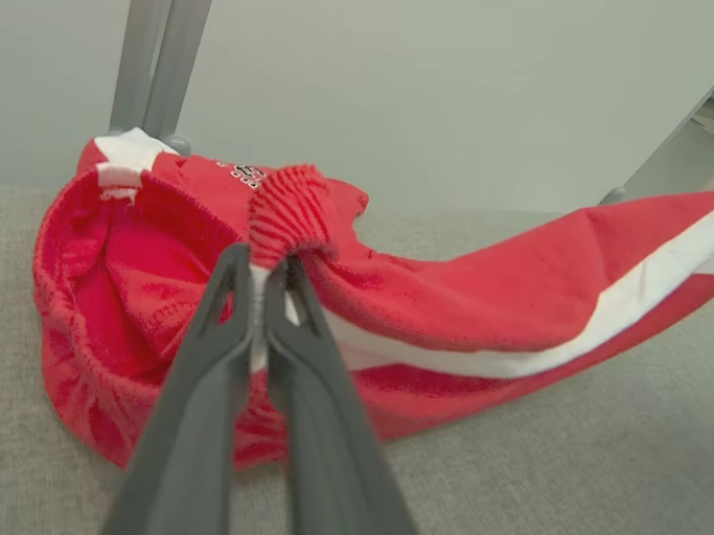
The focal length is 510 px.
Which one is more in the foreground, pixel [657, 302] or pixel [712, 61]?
Pixel [657, 302] is closer to the camera.
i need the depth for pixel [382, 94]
647 mm, roughly.
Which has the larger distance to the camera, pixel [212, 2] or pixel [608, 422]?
Pixel [212, 2].
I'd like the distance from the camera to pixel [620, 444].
About 288 mm from the camera.
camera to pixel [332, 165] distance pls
Looks like 694 mm.
